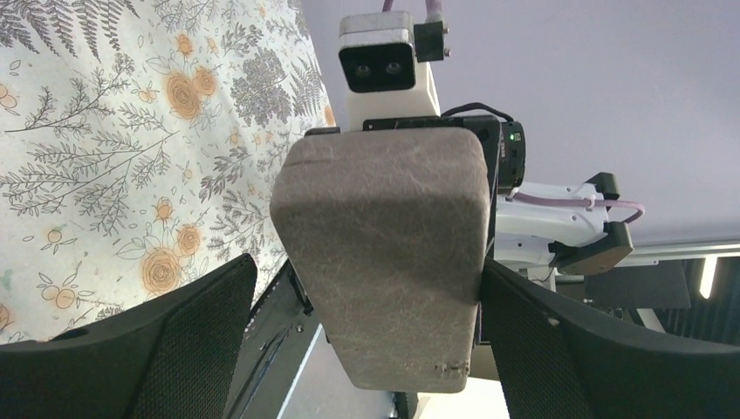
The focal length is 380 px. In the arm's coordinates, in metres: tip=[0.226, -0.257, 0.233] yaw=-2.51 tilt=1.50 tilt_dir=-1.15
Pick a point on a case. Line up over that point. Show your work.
Case: pixel (384, 253)
Spot straight below the gripper: (2, 303)
Offset right in the image ≈ -0.027 m (measured in the arm's xy plane; from this camera angle, the point appears right of the landing spot)
Offset up in the image ≈ -0.009 m (measured in the arm's xy plane; from this camera angle, the point appears above the landing spot)
Image right, in the arm's axes = (cos(yaw), sin(yaw)) = (cos(-2.51), sin(-2.51)) = (-0.807, -0.590)
Image up, in the arm's axes = (-sin(yaw), cos(yaw)) = (0.590, -0.807)
Move = offset right × image right + offset up × image up = -0.027 × (-0.807, -0.590) + (-0.009) × (0.590, -0.807) = (0.016, 0.023) m
New position = tip + move = (0.226, -0.257) + (0.016, 0.023) = (0.242, -0.234) m
Distance to move = √(0.016² + 0.023²) = 0.028 m
Lined up before the move (within 0.02 m)? 0.028 ≥ 0.02, so no
